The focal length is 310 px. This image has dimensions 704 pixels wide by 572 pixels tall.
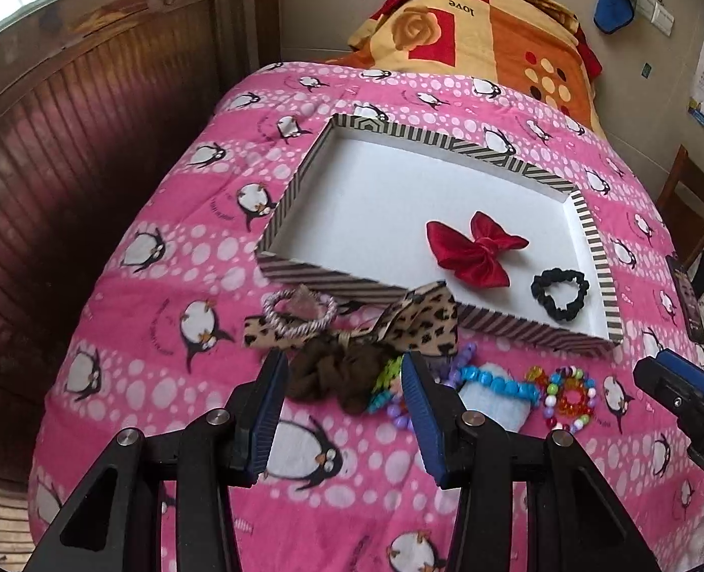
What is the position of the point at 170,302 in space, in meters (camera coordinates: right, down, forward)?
(-0.153, 0.014, 0.232)

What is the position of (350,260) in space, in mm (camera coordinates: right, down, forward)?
(-1, -21, 267)

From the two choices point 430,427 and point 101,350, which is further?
point 101,350

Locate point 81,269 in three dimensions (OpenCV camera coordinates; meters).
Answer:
(-0.375, -0.023, 0.314)

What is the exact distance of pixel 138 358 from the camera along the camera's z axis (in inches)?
7.96

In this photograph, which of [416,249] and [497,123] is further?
[497,123]

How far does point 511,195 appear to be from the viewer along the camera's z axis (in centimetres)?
33.9

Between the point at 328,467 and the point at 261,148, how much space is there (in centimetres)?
33.8

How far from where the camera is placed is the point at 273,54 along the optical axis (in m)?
0.651

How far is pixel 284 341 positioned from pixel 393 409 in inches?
3.43

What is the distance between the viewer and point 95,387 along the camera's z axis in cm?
18.0

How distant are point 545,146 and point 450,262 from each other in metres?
0.350

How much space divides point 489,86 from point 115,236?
665 mm

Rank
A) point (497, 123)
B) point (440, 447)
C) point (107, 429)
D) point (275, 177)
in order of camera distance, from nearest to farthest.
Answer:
point (440, 447) < point (107, 429) < point (275, 177) < point (497, 123)

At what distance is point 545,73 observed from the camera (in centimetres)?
44.2

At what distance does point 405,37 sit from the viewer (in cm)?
46.0

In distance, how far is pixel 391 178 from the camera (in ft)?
1.085

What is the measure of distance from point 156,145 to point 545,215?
24.00 inches

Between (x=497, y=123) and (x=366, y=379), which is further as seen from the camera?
(x=497, y=123)

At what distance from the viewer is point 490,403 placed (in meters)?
0.175

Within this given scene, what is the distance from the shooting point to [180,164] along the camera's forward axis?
12.55 inches

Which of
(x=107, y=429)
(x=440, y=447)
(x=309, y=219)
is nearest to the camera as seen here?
(x=440, y=447)

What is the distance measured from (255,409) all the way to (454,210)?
0.293 m
